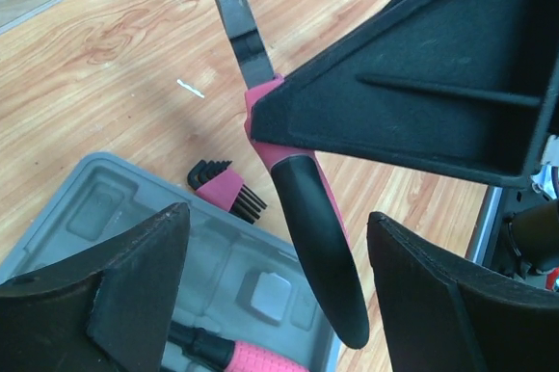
gripper nearer the pliers vs the pink-handled screwdriver - The pliers
